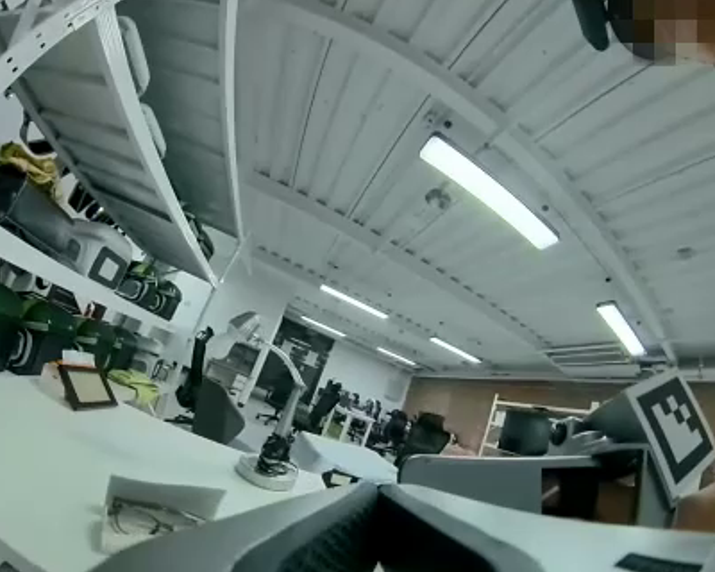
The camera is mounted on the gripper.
Looking at this photo, what's the depth of point (458, 131)? In m, please.
=> 1.79
Point (401, 381) — depth? In m, please.
=> 4.70
Estimate the distance from the camera to point (127, 392). In m, please.
=> 1.05
